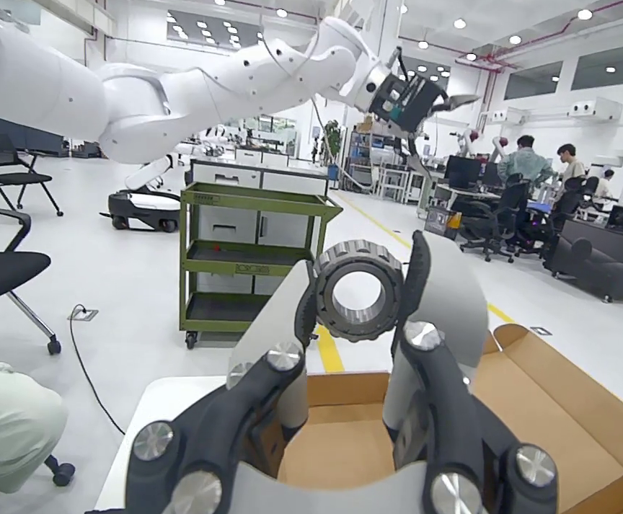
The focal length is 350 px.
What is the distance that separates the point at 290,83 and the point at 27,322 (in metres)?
1.906

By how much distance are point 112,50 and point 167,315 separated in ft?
22.509

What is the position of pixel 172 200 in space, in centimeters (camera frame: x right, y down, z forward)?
(-133.0, -54.6, 341.8)

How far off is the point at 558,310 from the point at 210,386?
2.735 meters

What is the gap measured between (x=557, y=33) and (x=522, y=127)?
159.0 cm

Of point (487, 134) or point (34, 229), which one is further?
point (487, 134)

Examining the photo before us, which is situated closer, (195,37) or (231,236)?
(231,236)

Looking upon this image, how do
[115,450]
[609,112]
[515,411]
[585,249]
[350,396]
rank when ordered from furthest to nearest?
[609,112] → [585,249] → [115,450] → [350,396] → [515,411]

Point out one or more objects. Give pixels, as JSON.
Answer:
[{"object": "ribbed metal ring", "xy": [355, 327]}]

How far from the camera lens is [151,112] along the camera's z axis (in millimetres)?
500

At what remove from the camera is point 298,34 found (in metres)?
6.517

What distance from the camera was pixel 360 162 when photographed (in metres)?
6.049

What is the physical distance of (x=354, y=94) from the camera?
510 mm

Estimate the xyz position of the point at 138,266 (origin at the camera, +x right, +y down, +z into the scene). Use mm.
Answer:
(-1213, 64, 2517)

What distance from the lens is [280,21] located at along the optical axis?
6444 mm

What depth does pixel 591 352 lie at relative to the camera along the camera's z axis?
1.896 metres

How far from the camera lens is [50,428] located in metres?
0.752

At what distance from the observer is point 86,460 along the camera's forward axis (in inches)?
42.74
